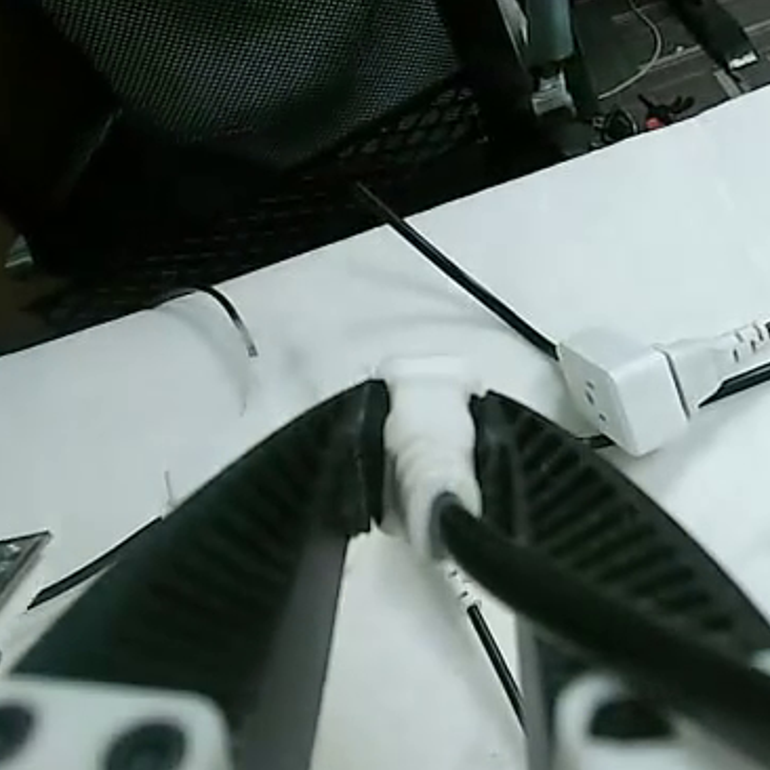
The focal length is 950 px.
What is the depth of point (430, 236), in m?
0.436
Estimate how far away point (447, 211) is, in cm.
44.5
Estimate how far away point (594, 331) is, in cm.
31.7
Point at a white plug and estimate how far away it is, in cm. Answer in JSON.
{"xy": [417, 442], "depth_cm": 11.9}
